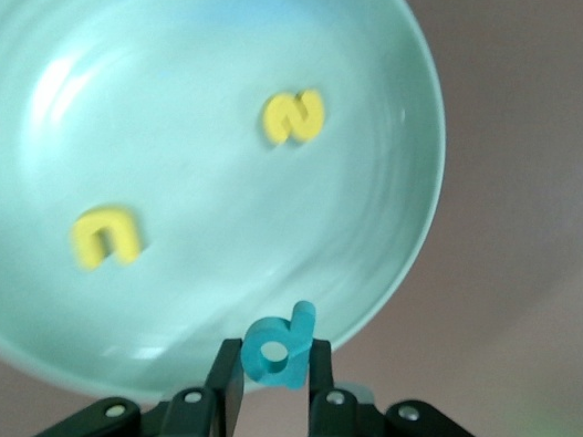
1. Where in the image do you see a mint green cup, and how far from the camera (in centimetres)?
Mint green cup not visible
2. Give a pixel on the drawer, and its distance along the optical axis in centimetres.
Not visible
3. Can you tell how far the green plate at <170, 44> is from the camera?
About 16.0 cm
